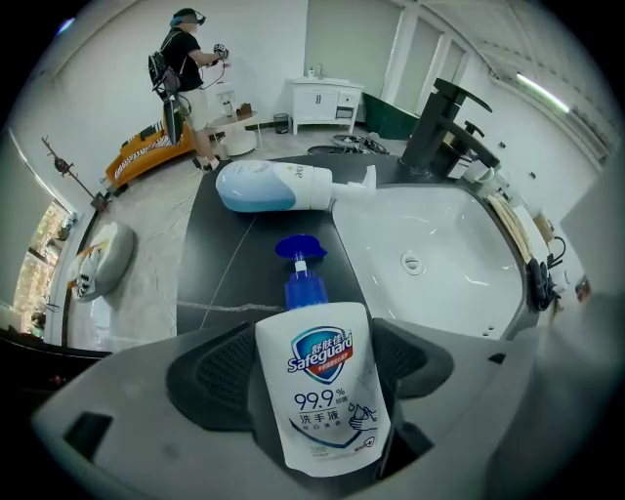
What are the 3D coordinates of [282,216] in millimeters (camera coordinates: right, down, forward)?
(-39, -39, 167)

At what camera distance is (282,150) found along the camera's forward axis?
163.1cm

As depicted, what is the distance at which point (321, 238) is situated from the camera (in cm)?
15.8

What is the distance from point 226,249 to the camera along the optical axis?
14.2 centimetres

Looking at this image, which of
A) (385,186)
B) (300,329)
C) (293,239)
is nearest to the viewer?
(300,329)

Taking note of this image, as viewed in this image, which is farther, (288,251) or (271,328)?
(288,251)

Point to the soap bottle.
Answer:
[325,395]

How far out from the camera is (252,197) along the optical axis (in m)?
0.130

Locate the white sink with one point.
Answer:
[459,293]

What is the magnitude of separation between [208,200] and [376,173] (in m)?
0.271

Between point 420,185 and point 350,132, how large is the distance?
8.389 ft

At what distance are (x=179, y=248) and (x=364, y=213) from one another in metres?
1.396

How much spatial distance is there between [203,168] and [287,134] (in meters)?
1.313

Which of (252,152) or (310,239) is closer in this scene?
(310,239)

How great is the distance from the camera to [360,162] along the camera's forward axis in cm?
24.5

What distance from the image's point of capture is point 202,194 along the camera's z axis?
181 mm

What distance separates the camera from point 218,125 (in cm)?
114.0

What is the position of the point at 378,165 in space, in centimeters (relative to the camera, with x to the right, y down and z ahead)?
(11.8, -16.0, 24.6)

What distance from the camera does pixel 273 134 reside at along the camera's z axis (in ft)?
6.186
